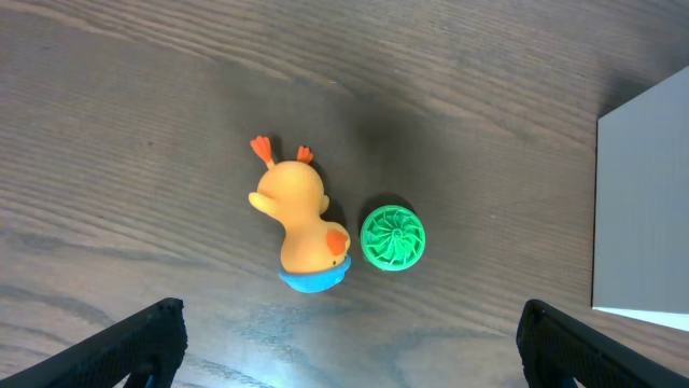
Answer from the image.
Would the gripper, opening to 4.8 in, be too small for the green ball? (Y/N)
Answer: N.
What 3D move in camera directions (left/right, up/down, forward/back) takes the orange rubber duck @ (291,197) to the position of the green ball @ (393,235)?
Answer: 3.0 in to the right; 1.2 in down; 0.6 in forward.
